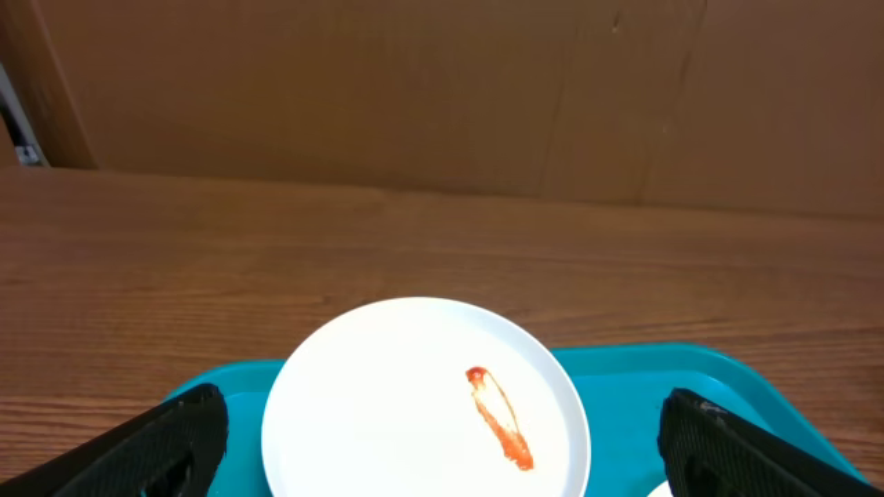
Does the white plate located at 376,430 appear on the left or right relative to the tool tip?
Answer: Going by the photo, left.
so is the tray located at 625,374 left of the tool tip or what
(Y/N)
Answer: N
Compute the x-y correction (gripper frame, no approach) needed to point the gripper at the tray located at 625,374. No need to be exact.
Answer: Aligning the claw with the tray located at 625,374 in the end effector's frame takes 0.14 metres to the right and 0.17 metres down.
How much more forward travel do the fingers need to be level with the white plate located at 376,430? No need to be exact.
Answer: Around 0.13 metres to go.
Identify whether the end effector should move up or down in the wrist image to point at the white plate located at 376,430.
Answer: Go down to aim at the white plate located at 376,430.
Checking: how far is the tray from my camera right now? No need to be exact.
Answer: The tray sits about 0.35 metres away.
